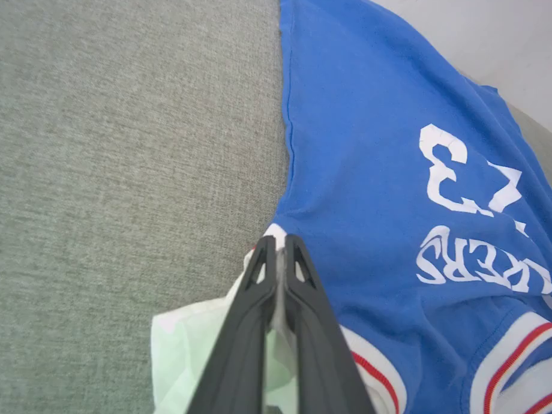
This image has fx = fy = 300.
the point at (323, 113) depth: 18.8 cm.
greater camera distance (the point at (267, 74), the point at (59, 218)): The point at (267, 74).
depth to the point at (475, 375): 16.0 cm.
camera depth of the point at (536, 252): 22.7 cm.
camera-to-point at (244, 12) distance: 20.9 cm.
